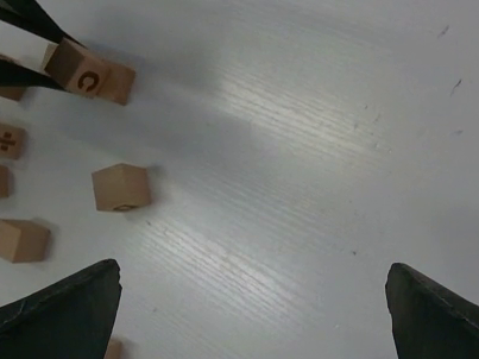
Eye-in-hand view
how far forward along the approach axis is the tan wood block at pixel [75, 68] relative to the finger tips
Roughly 22.2 cm ahead of the tips.
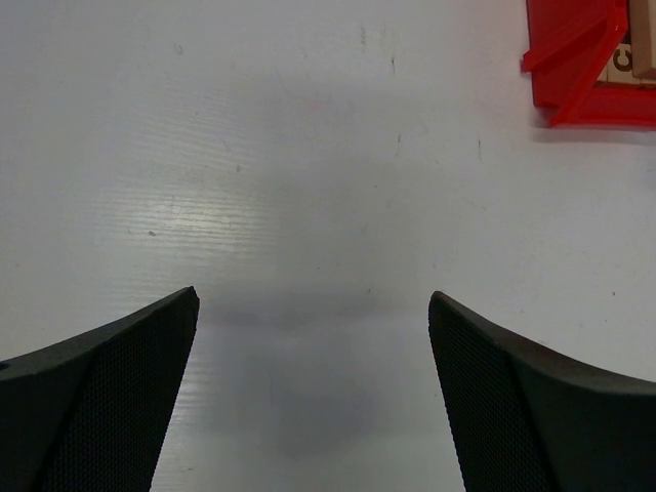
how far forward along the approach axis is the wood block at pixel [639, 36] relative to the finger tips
Roughly 22.3 cm ahead of the tips.
